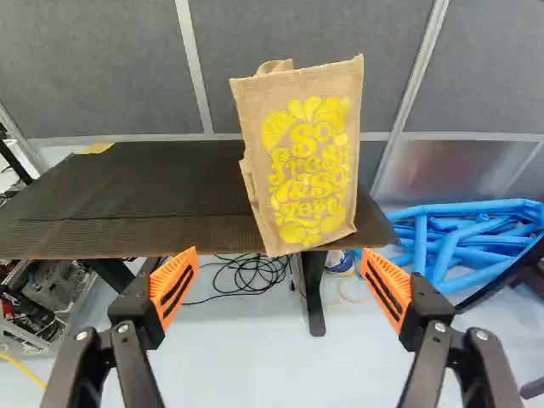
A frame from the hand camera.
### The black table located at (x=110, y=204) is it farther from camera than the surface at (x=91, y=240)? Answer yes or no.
yes

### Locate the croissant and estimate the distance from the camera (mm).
not in view

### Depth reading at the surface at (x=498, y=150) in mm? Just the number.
1063

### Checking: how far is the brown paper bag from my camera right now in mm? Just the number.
349

